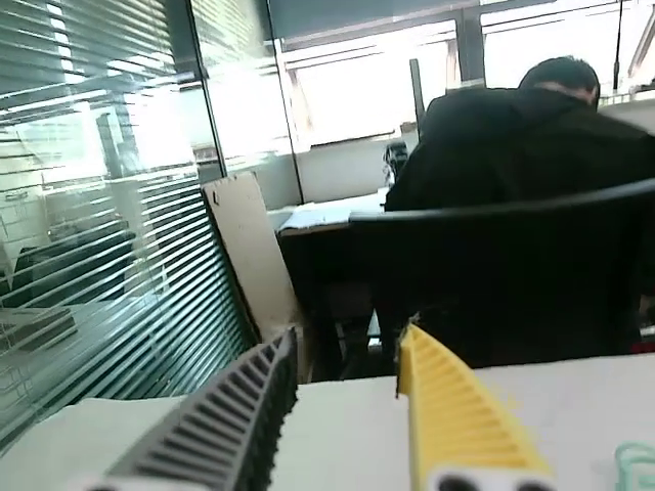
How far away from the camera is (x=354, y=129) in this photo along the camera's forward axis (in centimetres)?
217.8

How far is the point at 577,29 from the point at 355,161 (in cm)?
110.5

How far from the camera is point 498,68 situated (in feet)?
6.85

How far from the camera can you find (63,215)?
761 millimetres

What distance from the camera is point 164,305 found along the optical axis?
3.203 ft

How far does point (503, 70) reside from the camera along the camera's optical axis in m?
2.09

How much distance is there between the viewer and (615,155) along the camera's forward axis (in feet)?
2.65

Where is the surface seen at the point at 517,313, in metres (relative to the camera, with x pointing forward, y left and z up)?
(0.739, -0.302, -0.108)

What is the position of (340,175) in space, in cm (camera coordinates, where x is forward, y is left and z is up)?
(221.5, -5.9, 33.8)

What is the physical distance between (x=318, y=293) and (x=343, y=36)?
114.3cm

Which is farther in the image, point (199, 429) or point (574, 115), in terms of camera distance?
point (574, 115)

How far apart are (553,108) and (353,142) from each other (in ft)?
4.43

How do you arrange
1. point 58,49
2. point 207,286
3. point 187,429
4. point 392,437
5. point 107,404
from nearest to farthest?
point 187,429 → point 392,437 → point 107,404 → point 58,49 → point 207,286

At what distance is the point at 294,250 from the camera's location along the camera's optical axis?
1677mm

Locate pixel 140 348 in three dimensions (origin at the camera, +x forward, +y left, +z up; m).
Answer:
(0.883, 0.357, -0.195)

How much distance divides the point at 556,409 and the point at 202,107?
112.9 centimetres

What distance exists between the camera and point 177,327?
3.306 ft

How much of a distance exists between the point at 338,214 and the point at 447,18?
1.02m

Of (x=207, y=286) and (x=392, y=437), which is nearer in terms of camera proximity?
(x=392, y=437)

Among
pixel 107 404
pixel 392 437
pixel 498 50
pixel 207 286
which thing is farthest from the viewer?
pixel 498 50

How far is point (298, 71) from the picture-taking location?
2.13 m

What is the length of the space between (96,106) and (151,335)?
0.45 meters

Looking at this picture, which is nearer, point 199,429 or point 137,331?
point 199,429
